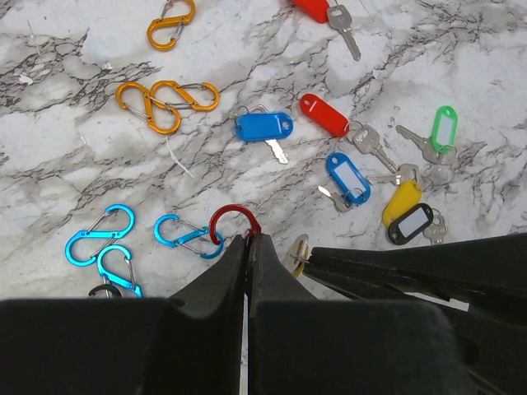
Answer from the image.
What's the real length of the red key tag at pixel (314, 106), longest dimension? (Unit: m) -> 0.05m
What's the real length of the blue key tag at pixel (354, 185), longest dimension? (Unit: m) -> 0.05m
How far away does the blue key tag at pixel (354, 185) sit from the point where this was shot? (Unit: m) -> 0.27m
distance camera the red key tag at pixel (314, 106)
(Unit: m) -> 0.27m
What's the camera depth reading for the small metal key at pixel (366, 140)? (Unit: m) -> 0.28m
